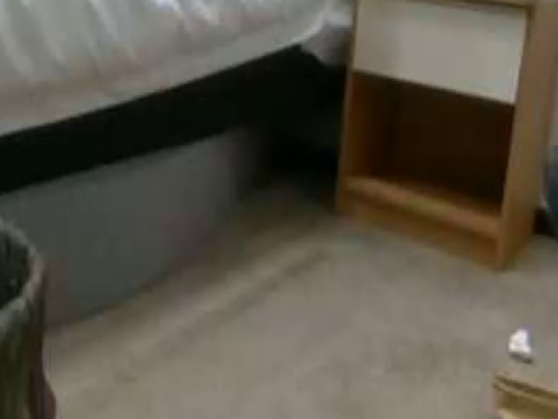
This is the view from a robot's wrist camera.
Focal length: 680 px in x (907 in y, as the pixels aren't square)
camera range to the surface at (106,300) = 112 centimeters.
the surface at (544,78) distance from viewpoint = 149 centimeters.
distance the surface at (106,300) to the surface at (197,395) = 26 centimeters.
camera range to the surface at (437,381) = 106 centimeters.
the surface at (353,380) depth = 103 centimeters.
the surface at (437,381) distance from the surface at (353,380) = 13 centimeters.
farther one between the surface at (178,80) and the surface at (197,395) = The surface at (178,80).
the surface at (294,35) depth value = 134 centimeters.
